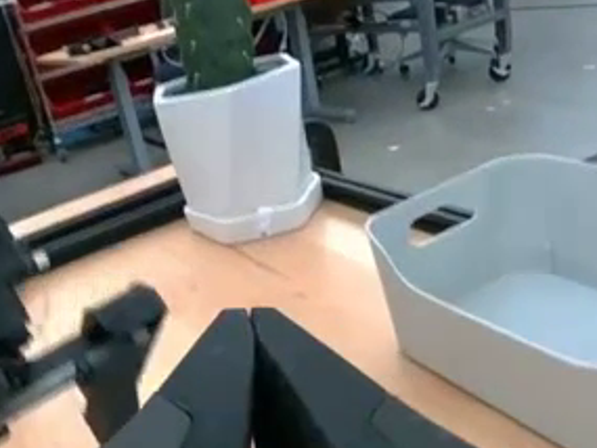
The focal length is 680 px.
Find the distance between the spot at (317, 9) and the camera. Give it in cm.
378.3 centimeters
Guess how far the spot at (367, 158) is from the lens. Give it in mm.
3200 millimeters
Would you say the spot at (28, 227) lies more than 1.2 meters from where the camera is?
no
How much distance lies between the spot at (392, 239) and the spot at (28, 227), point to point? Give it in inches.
17.8 inches
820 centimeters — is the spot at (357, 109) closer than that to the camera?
yes
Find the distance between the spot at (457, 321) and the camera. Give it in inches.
13.8 inches
